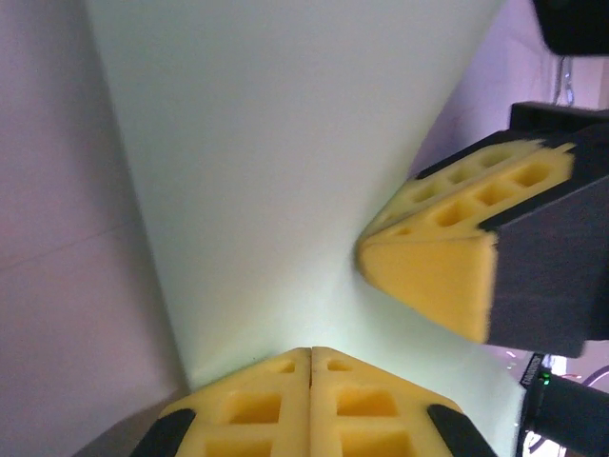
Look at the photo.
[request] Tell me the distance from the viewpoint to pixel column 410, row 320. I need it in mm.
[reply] 158 mm
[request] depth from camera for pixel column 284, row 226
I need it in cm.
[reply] 9.5 cm
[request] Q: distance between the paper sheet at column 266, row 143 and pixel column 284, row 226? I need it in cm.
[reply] 2.1 cm
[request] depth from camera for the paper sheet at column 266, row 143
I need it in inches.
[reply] 3.4 in
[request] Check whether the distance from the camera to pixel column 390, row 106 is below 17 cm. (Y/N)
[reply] Y
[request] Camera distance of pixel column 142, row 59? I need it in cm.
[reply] 6.5 cm
